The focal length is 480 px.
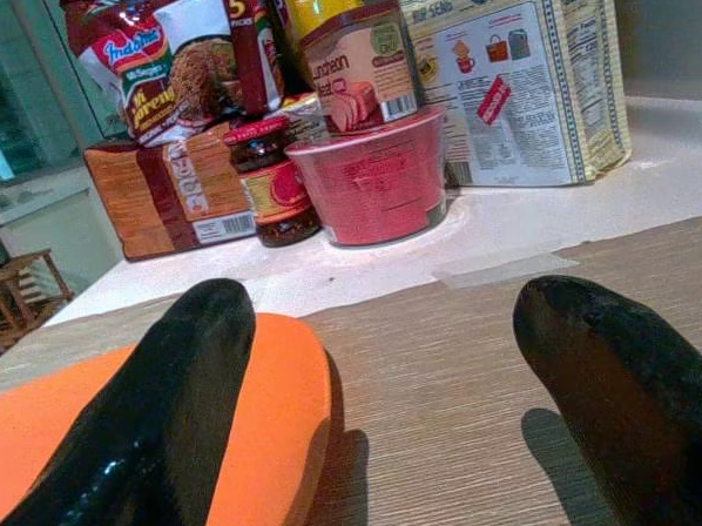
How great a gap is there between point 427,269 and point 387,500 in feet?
0.576

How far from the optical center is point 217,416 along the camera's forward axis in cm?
8.2

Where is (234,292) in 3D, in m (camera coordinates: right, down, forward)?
(-0.024, 0.006, 0.095)

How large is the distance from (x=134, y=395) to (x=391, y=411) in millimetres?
136

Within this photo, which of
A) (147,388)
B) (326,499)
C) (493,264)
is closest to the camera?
(147,388)

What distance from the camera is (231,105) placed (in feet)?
1.497

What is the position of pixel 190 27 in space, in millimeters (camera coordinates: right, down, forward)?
(-142, -209, 407)

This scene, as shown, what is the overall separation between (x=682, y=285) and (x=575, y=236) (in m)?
0.084

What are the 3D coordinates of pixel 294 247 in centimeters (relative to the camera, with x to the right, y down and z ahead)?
(-5.2, -1.5, 42.6)

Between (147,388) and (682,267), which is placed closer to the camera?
(147,388)

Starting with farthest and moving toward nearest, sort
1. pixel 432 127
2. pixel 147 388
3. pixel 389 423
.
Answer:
pixel 432 127 → pixel 389 423 → pixel 147 388

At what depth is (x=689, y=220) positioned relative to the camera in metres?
0.265

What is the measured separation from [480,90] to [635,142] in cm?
16.1

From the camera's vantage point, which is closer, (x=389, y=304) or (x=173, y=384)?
(x=173, y=384)

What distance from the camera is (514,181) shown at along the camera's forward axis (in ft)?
1.332

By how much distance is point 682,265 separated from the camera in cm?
22.4

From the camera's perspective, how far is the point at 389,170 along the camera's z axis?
0.340 metres

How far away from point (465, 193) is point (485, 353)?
0.261 metres

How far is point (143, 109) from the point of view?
1.468 ft

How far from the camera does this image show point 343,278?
0.328 m

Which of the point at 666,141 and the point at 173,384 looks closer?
the point at 173,384

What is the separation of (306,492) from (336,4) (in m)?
0.407

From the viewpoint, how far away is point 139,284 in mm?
441
